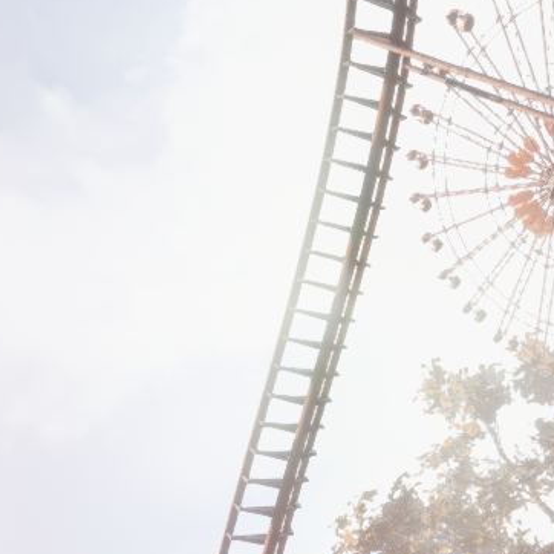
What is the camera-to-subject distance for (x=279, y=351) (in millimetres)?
14840

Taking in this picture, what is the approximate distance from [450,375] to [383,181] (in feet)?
204

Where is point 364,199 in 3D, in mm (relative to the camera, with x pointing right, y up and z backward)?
(2631, 2189, -13957)

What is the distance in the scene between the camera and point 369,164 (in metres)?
13.9

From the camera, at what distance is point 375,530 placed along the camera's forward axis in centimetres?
4901

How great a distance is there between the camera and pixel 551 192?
43.8 metres

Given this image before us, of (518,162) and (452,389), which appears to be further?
(452,389)

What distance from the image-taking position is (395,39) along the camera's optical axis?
13461mm

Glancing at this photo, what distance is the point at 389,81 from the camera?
13.6 m

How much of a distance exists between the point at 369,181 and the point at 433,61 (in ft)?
11.7

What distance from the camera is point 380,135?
13744 millimetres

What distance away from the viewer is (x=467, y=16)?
4944cm

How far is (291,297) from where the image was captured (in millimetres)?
14677

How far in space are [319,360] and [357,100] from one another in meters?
7.53

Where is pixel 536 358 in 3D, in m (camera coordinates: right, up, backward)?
(30.67, -9.60, -53.17)

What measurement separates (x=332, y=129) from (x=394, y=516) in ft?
144

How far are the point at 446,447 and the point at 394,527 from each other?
14.6 metres

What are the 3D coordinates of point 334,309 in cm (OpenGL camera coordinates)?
(180, -99, -1432)

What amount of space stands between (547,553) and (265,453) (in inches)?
2067
